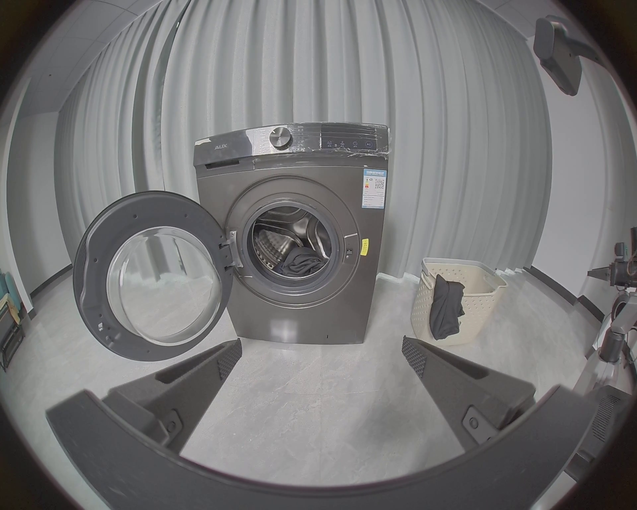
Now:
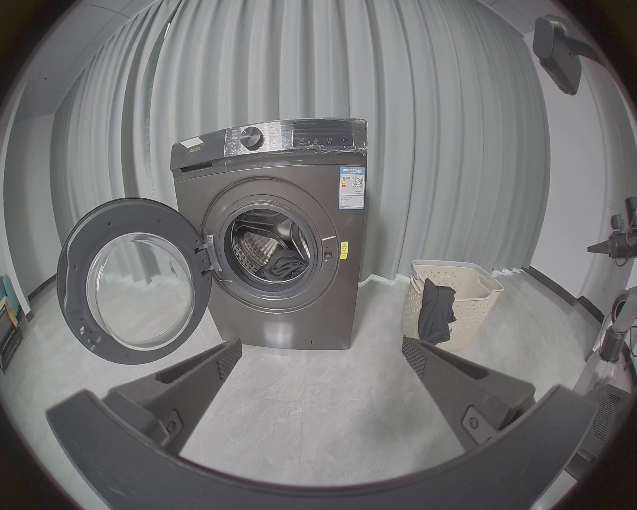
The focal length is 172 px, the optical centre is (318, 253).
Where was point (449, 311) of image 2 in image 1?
[459, 305]
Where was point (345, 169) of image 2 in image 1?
[369, 171]
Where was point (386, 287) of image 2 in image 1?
[394, 285]
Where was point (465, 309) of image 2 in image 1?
[473, 304]
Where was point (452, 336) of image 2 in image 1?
[461, 330]
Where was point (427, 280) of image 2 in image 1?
[438, 276]
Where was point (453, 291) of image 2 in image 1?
[462, 286]
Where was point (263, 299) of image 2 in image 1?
[283, 295]
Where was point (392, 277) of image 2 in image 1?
[400, 275]
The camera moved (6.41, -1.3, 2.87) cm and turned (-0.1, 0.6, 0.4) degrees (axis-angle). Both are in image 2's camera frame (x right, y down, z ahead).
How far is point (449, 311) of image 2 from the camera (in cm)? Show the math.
Same point in image 1: (459, 305)
Lens distortion: too large to triangulate
Depth ~ 48.7 cm
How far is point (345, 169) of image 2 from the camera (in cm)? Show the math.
Same point in image 1: (369, 171)
Lens distortion: too large to triangulate
Depth ~ 41.5 cm
